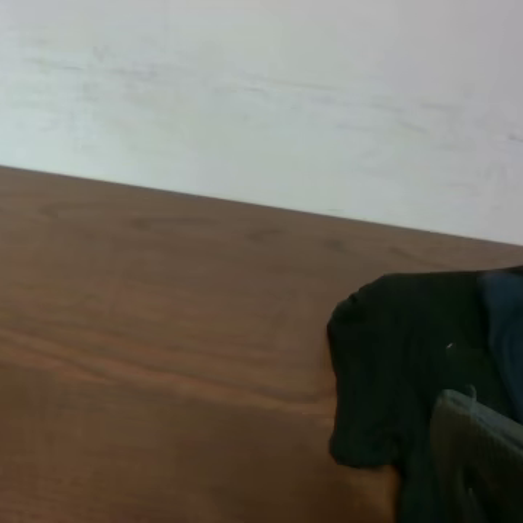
Is the black cloth located at [408, 365] positioned less than 10 centimetres from the arm's fingertips? True or false? False
